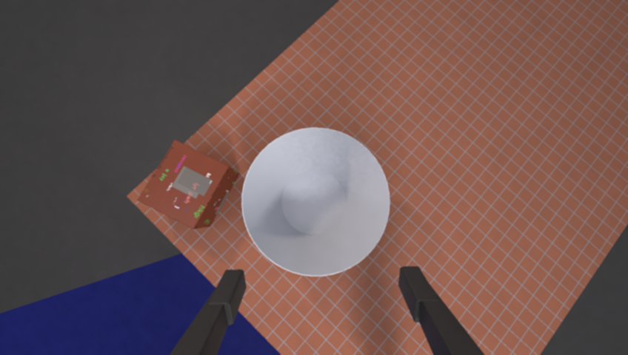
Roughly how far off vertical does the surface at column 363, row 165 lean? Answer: 22 degrees
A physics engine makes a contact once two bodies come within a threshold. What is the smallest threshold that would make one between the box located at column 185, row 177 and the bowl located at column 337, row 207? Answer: 5.5 centimeters
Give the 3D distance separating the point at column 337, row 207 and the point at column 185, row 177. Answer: 25.7 centimeters
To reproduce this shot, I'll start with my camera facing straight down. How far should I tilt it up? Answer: 9 degrees
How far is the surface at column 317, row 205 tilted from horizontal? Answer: 0 degrees
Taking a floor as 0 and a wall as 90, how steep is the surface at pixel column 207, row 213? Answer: 90 degrees
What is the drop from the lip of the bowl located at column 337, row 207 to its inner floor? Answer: 10.3 centimeters
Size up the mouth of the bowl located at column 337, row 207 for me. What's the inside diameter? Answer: 20.5 centimeters
